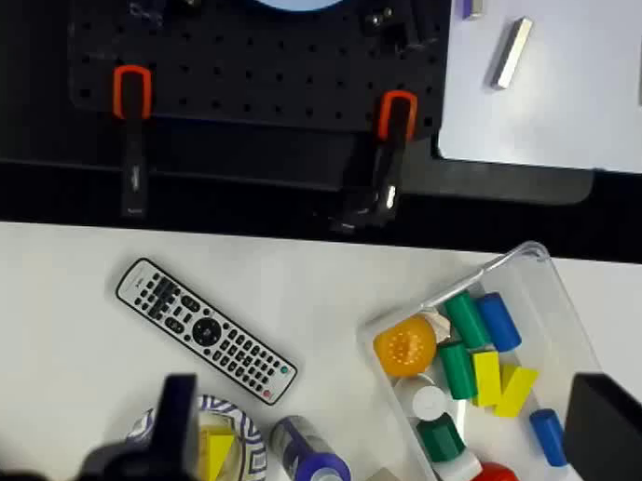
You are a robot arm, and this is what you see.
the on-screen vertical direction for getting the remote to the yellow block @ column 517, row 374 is down
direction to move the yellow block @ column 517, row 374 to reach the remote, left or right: left
